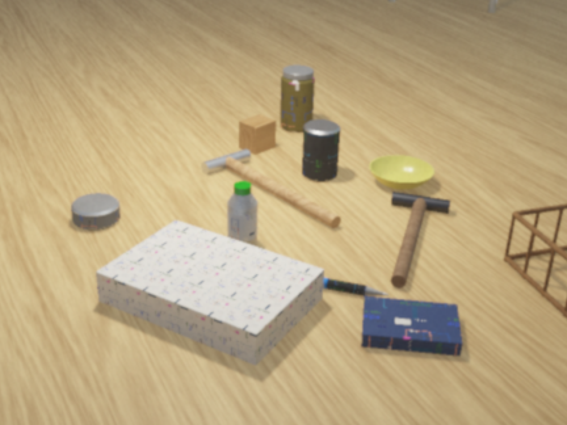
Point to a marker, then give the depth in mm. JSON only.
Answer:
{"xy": [351, 287], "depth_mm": 1217}

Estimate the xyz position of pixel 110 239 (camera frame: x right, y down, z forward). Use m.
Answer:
(-0.299, 0.047, 1.356)

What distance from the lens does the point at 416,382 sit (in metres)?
1.04

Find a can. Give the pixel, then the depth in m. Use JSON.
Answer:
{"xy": [320, 150], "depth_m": 1.541}

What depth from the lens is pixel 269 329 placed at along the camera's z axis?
42.27 inches

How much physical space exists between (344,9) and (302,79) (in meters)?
1.22

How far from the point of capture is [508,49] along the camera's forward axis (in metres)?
2.47

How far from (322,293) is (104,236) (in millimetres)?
413

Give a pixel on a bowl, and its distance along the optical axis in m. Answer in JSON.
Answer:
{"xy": [400, 171], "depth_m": 1.619}

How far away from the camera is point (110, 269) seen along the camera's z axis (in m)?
1.17

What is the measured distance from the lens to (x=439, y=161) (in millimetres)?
1685

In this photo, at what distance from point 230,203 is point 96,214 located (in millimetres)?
244

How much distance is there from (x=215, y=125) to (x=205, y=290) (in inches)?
30.49

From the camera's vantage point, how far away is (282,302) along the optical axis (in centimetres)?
110.8

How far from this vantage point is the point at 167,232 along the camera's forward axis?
127.3 cm

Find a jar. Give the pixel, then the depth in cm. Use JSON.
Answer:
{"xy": [297, 97], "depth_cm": 176.1}

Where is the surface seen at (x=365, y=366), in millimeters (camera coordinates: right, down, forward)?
(113, 213, 1071)

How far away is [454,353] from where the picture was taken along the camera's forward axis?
1093mm
